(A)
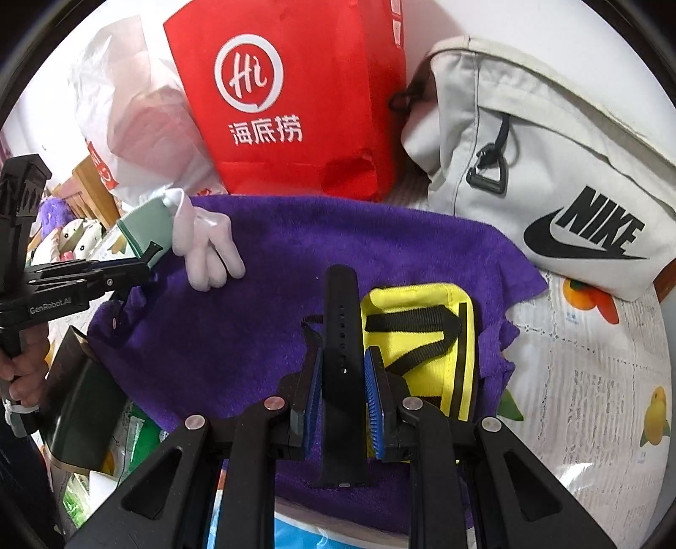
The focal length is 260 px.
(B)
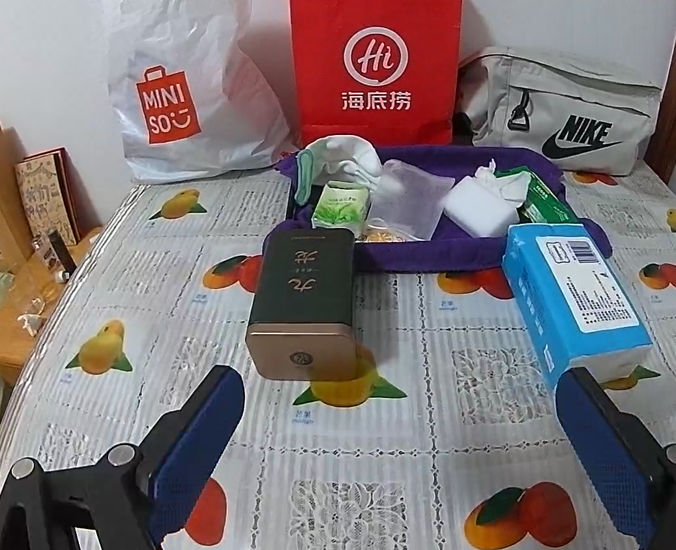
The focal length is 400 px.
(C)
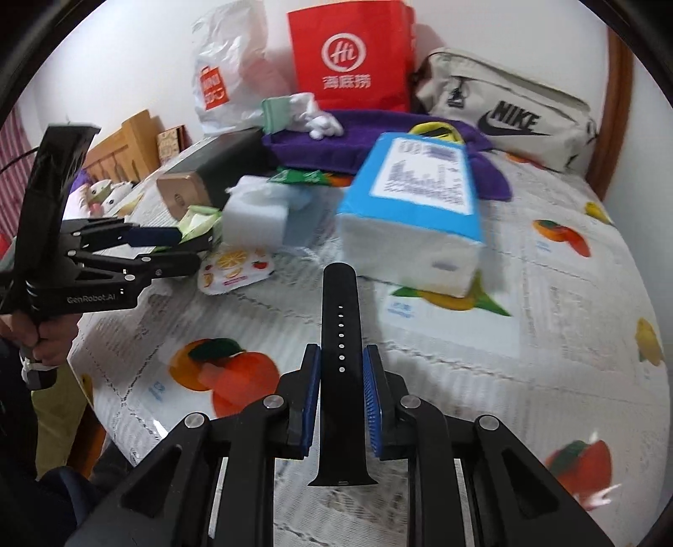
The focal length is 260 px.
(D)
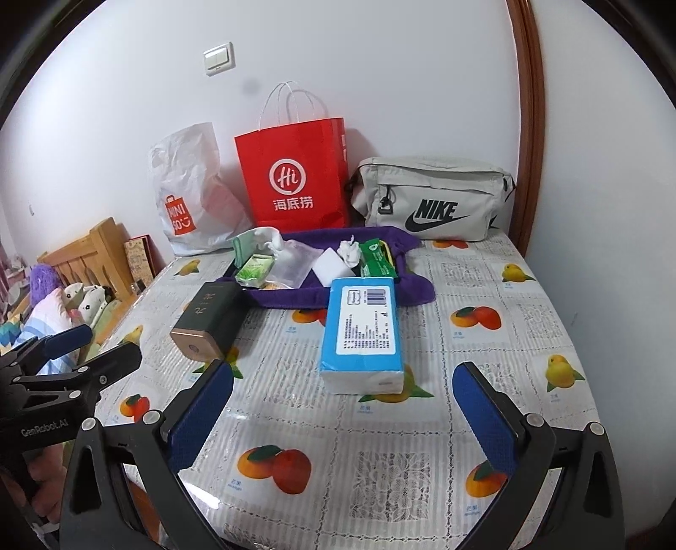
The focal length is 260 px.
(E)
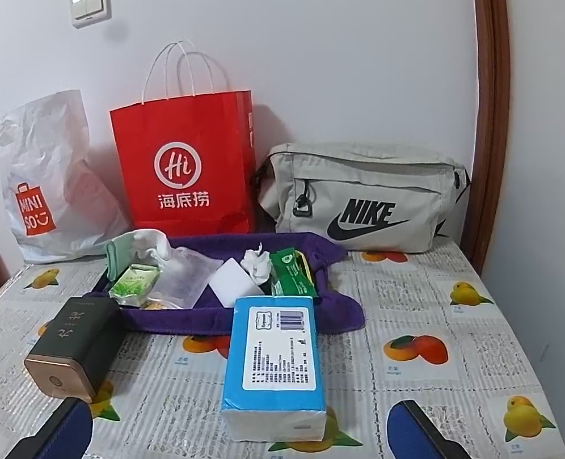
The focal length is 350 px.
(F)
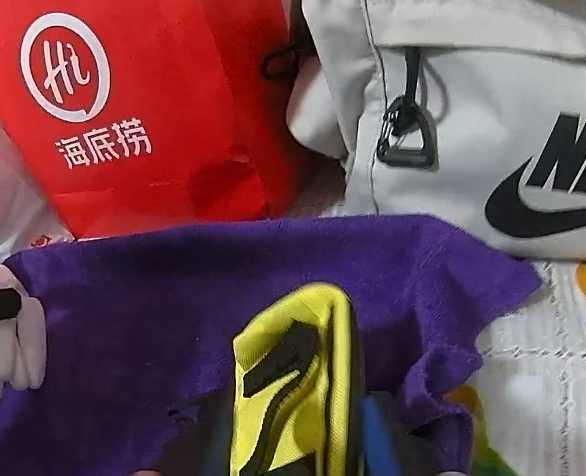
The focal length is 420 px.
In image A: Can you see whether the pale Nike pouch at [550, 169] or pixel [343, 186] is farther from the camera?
Pixel [343, 186].
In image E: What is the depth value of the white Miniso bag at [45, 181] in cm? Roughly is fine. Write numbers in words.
Fifty-one centimetres.
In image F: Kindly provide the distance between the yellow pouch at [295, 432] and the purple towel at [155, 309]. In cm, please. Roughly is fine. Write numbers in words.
Eighteen centimetres.
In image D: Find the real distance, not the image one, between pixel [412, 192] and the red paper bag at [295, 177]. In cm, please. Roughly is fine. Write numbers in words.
Twenty-six centimetres.
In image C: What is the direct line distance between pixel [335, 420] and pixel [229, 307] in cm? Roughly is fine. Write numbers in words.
Twelve centimetres.
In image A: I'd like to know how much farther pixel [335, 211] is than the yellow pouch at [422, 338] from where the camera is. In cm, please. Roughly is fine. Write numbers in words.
Eight centimetres.
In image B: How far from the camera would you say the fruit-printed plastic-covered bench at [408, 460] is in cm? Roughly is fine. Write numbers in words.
Twenty-seven centimetres.
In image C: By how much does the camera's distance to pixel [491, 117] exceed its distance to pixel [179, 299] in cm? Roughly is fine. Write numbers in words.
Fourteen centimetres.
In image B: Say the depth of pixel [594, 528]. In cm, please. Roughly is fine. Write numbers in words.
Twenty centimetres.
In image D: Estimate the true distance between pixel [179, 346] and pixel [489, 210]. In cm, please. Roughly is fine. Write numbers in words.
Sixty-six centimetres.
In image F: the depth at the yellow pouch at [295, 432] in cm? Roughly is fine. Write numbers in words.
Ten centimetres.
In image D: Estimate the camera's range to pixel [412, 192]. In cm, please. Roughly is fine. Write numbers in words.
Fifty-one centimetres.
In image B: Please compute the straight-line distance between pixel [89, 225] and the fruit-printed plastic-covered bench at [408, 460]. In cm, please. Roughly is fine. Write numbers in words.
Ninety centimetres.
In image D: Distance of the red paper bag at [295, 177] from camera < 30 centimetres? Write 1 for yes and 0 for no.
0
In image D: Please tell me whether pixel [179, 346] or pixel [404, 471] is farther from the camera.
Pixel [179, 346].
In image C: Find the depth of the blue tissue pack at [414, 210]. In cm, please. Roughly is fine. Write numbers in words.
Fourteen centimetres.
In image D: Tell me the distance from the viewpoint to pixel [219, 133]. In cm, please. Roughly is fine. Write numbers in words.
Fifty-eight centimetres.
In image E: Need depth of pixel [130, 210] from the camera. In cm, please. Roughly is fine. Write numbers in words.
Sixty-three centimetres.
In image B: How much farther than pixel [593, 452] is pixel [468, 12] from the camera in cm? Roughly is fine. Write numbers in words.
Forty-five centimetres.
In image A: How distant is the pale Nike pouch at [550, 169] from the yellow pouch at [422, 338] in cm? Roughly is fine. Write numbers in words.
Fifteen centimetres.
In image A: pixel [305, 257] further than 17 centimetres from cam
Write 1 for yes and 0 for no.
1
